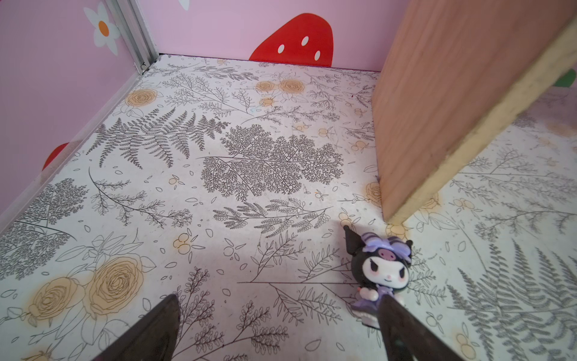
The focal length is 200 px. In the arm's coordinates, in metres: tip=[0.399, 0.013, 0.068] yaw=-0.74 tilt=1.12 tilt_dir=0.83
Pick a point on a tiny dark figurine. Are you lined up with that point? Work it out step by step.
Tiny dark figurine: pixel (381, 260)
Spot straight below the gripper: (278, 323)
Error right in the picture ~ 0.069 m
Error up in the picture ~ 0.029 m
Picture right, in the arm's axes = (cos(yaw), sin(yaw)) = (cos(-0.74), sin(-0.74)) = (0.738, -0.674)
Picture up, in the arm's axes = (-sin(yaw), cos(yaw)) = (0.674, 0.738)
Move = error right * picture right + error up * picture up = 0.069 * (0.738, -0.674) + 0.029 * (0.674, 0.738) = (0.070, -0.025) m
Goal = tip + move = (0.399, 0.013) + (0.070, -0.025) = (0.469, -0.012) m
Length of the move = sqrt(0.070**2 + (-0.025)**2) = 0.074 m
Lined up (within 0.02 m)? 0.074 >= 0.02, so no
